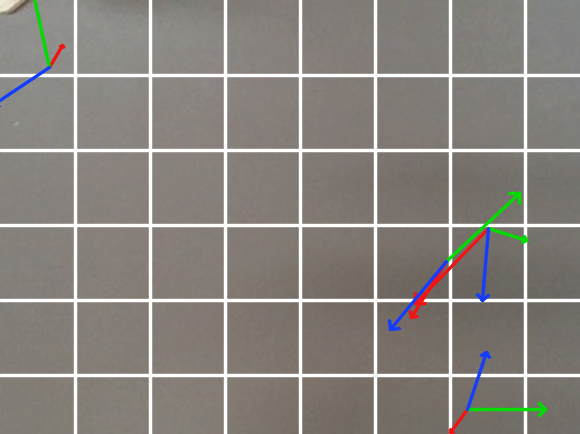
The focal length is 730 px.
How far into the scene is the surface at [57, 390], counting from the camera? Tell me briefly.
It's about 26.0 inches away.
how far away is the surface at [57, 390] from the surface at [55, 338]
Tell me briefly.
The distance is about 2.0 inches.
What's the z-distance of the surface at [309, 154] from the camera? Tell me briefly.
24.8 inches.
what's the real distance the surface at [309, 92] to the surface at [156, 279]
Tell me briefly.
Just about 8.4 inches.
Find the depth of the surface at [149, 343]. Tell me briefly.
That's 25.8 inches.
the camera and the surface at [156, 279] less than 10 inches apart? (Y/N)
N
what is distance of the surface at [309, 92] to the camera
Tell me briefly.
The depth is 24.4 inches.
